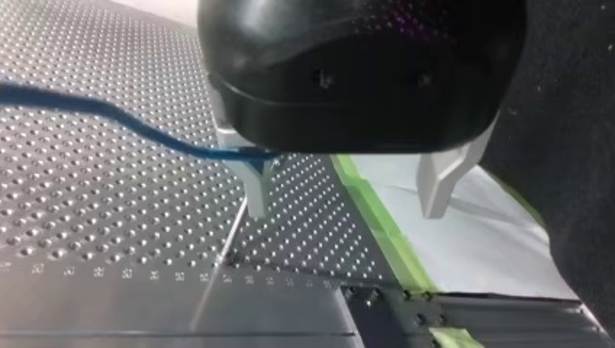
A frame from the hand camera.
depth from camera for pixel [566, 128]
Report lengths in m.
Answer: 0.783 meters
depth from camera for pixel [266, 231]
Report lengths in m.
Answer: 0.453 meters
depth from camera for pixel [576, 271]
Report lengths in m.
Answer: 0.657 meters
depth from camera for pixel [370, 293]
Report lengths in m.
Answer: 0.433 meters
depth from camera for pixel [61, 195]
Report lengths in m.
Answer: 0.381 meters
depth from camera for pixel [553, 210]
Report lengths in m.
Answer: 0.789 meters
